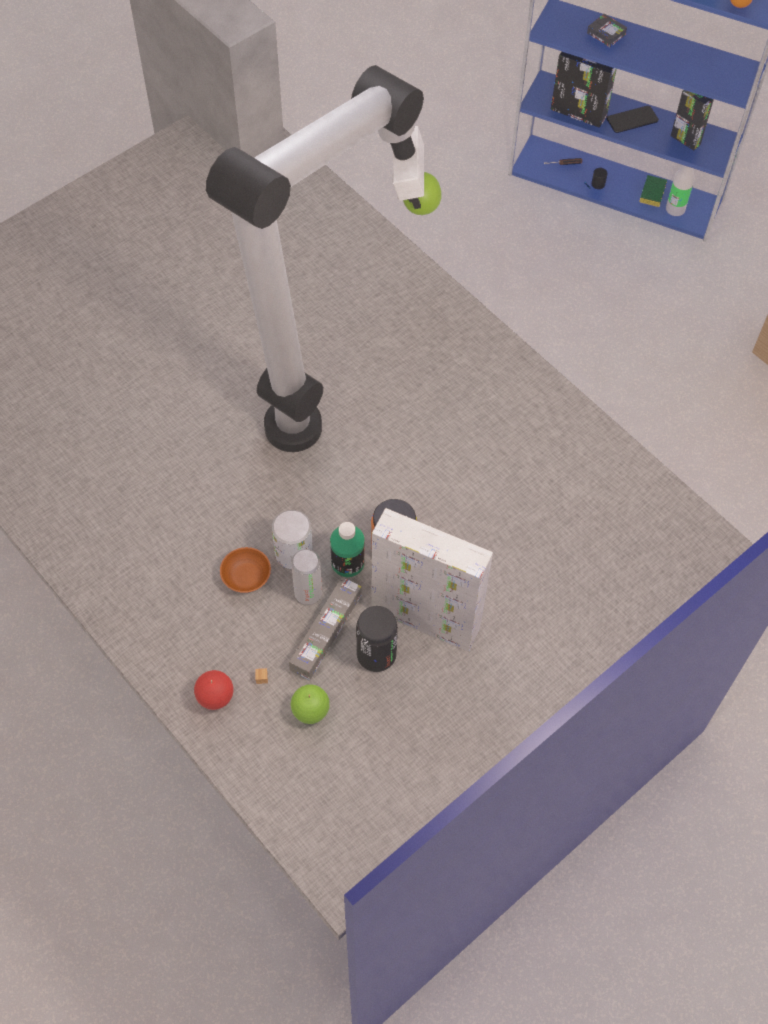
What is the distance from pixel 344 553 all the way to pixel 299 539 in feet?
0.289

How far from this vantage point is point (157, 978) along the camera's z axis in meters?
3.041

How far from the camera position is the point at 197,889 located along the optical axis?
3.141 meters

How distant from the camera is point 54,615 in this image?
11.441ft

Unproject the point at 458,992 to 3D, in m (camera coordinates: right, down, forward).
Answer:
(0.168, 1.081, 3.033)

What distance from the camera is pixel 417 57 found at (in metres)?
4.526

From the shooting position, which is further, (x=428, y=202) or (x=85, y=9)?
(x=85, y=9)

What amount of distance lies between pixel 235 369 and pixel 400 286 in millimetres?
416

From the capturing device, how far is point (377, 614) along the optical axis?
240.7 cm

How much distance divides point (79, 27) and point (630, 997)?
352.5 cm

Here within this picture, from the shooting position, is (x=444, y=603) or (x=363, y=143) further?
(x=363, y=143)

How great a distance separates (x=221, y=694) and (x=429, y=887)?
0.513 meters

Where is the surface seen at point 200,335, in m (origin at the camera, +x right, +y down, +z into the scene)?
(-0.393, -0.378, 2.887)

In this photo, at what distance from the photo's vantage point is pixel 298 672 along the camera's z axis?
2.490m

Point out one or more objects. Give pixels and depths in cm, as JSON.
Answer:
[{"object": "can", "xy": [290, 535], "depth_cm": 252.1}, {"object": "bottle", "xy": [347, 550], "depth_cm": 251.8}]

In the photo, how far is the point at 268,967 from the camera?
3056 mm

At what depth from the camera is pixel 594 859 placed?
125.42 inches
